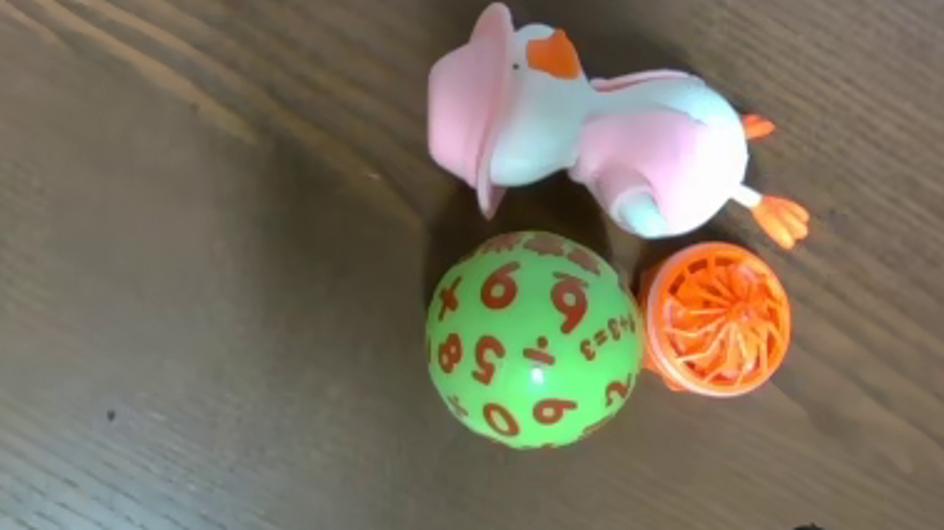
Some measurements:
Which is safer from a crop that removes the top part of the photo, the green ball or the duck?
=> The green ball.
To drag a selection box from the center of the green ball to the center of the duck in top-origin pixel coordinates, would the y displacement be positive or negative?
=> Negative.
